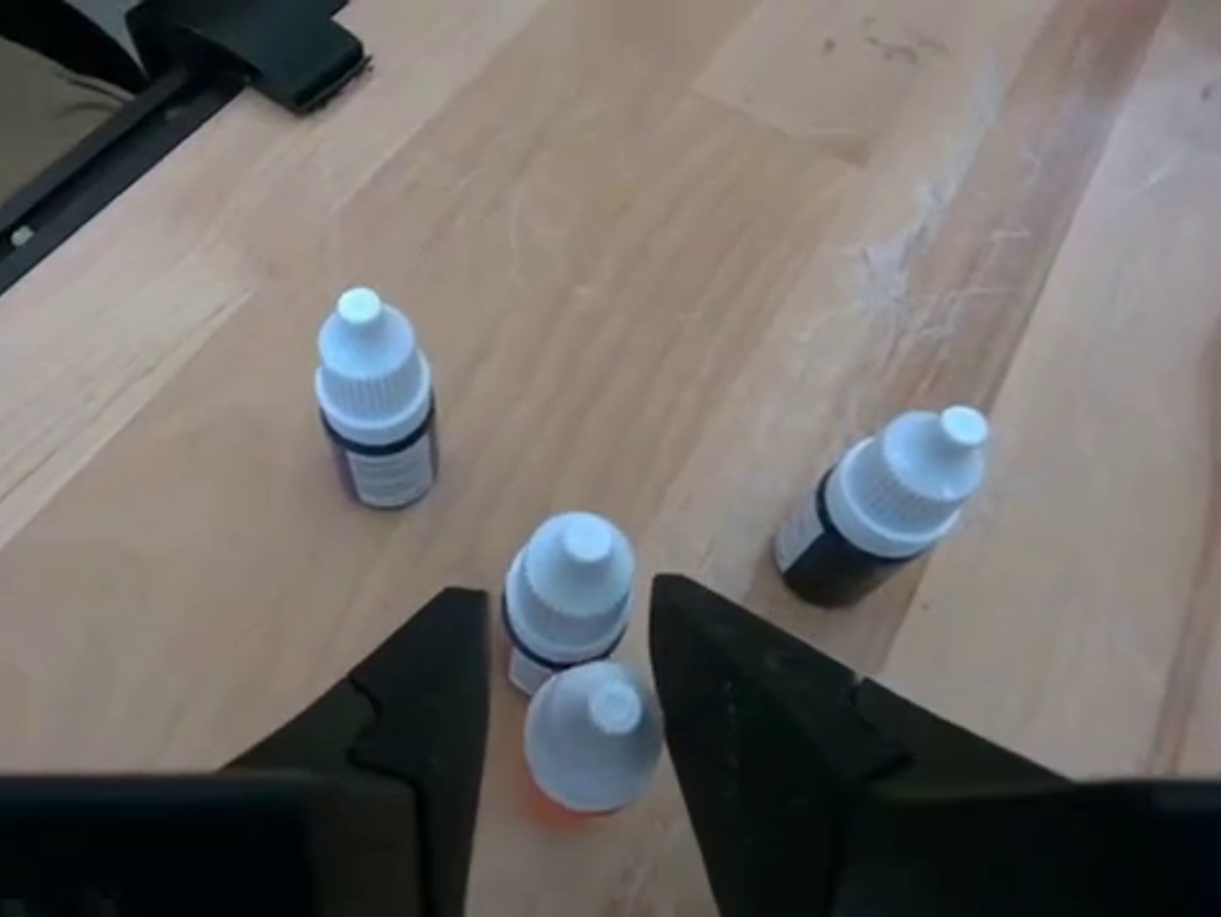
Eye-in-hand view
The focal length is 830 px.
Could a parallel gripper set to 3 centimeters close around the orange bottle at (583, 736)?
Yes.
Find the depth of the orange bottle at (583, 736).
Looks like 9.9 centimeters.
